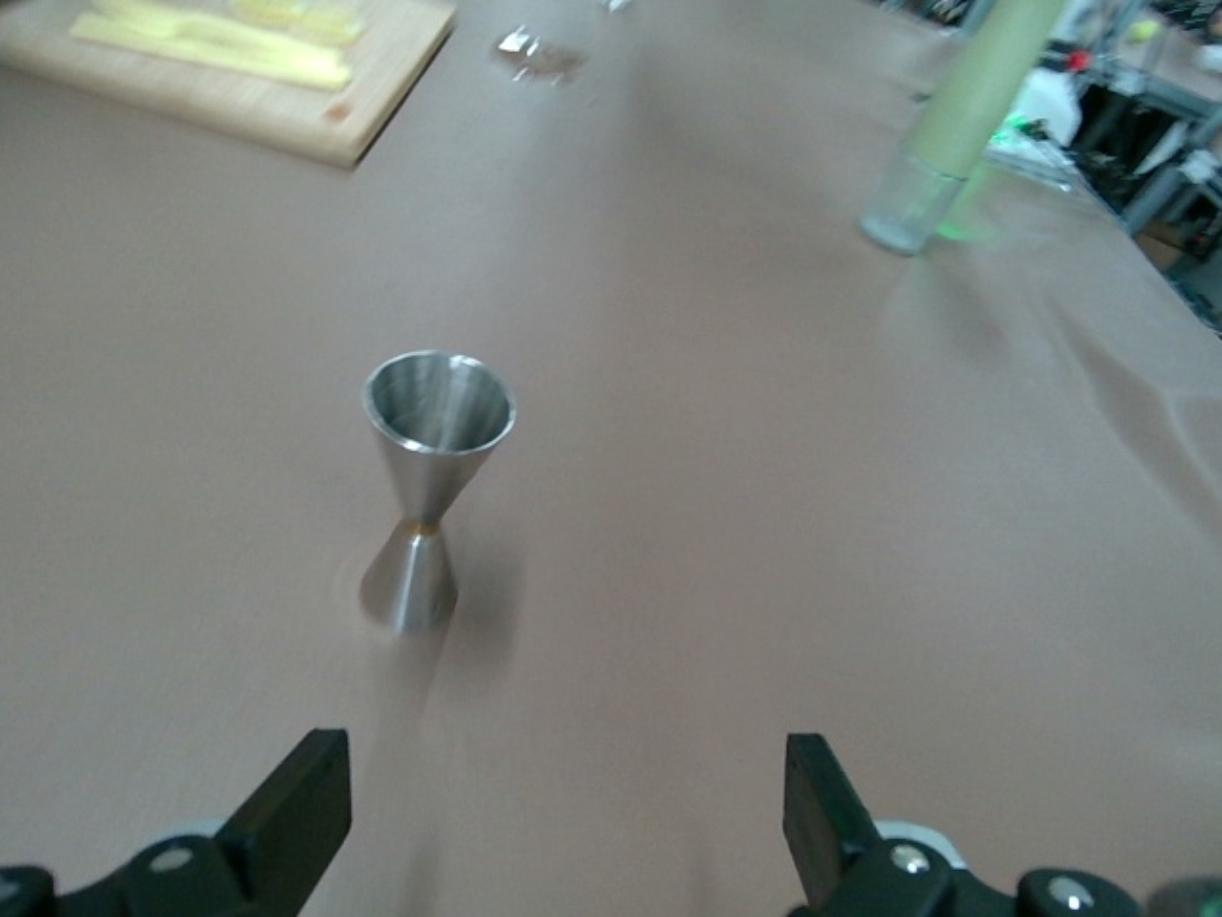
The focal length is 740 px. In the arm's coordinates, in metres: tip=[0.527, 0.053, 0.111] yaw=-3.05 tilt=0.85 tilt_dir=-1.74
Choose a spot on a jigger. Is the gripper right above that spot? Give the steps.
Jigger: at (440, 409)
Going straight down, the gripper lands at: (493, 878)
Offset right in the image ~ -0.045 m
Offset up in the image ~ 0.126 m
Image right, in the arm's axes = (cos(yaw), sin(yaw)) = (cos(-3.05), sin(-3.05)) = (-0.996, -0.091)
Image up, in the arm's axes = (-sin(yaw), cos(yaw)) = (0.091, -0.996)
Move = offset right * image right + offset up * image up = -0.045 * (-0.996, -0.091) + 0.126 * (0.091, -0.996) = (0.056, -0.121) m
New position = tip + move = (0.527, 0.053) + (0.056, -0.121) = (0.583, -0.068) m
Distance to move = sqrt(0.056**2 + (-0.121)**2) = 0.133 m
Lined up (within 0.02 m)? 0.133 >= 0.02, so no
